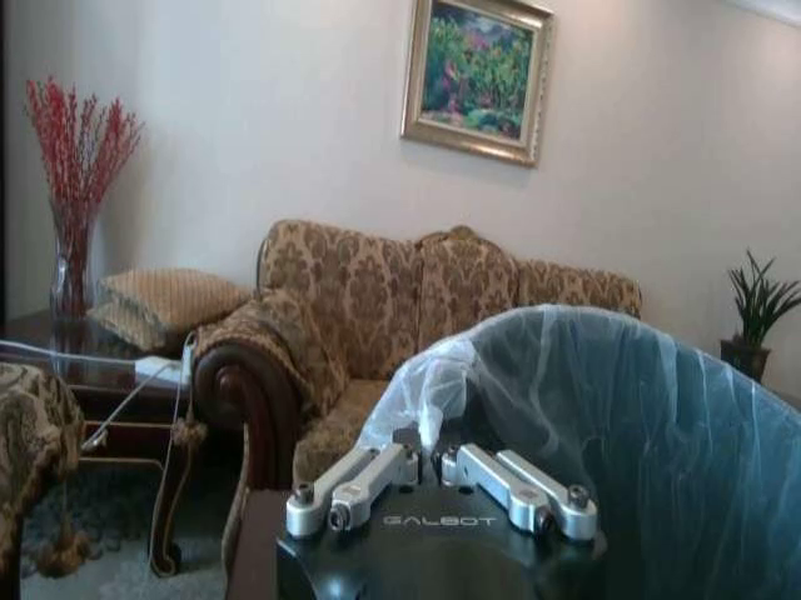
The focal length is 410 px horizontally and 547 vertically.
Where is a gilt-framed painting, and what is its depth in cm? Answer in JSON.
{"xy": [477, 78], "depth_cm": 228.1}
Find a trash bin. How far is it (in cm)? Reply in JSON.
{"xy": [688, 418], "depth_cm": 27.7}
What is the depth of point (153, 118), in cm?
195.5
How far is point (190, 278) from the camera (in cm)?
174.8
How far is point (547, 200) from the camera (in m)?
2.460
